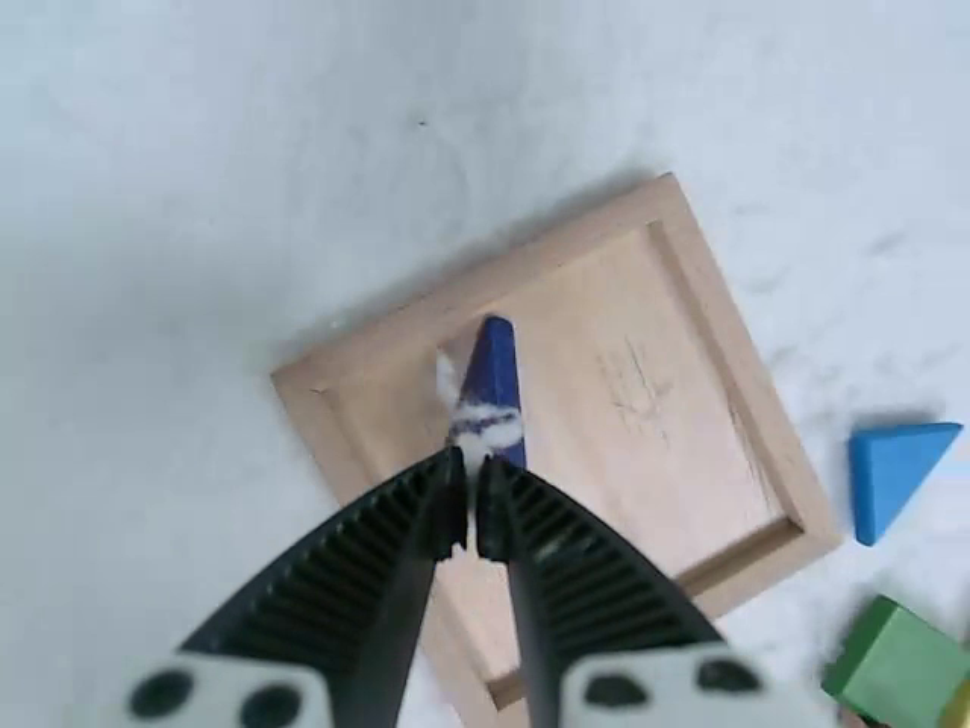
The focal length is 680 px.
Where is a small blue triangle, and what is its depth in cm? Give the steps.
Position in the image: (898, 473)
Endpoints: (850, 438), (917, 489)
Span in the image = √((917 - 850)² + (489 - 438)²) = 84 px
Physical span ≈ 2.5 cm
Depth = focal length · physical span / span in the image = 680 · 2.5 / 84 = 20.2 cm
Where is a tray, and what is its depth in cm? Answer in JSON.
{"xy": [713, 348], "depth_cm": 19.7}
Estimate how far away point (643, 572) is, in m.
0.09
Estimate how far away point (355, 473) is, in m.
0.18
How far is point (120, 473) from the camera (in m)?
0.17
